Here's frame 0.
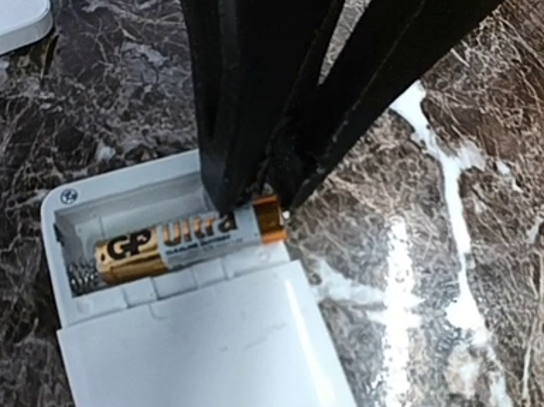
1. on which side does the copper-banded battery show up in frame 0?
left
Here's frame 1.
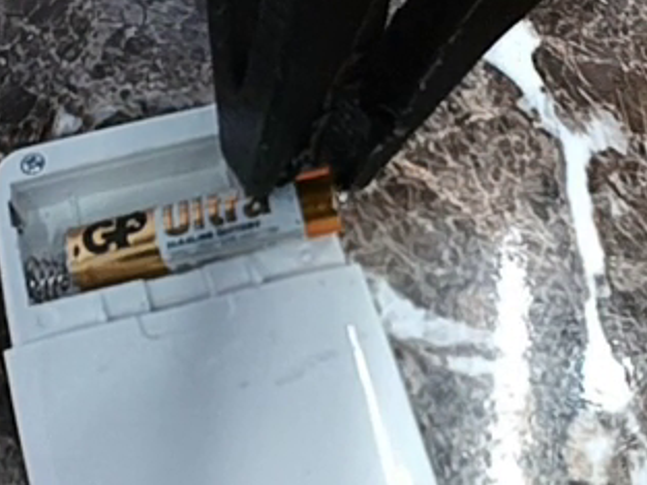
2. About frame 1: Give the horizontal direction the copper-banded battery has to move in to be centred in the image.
right
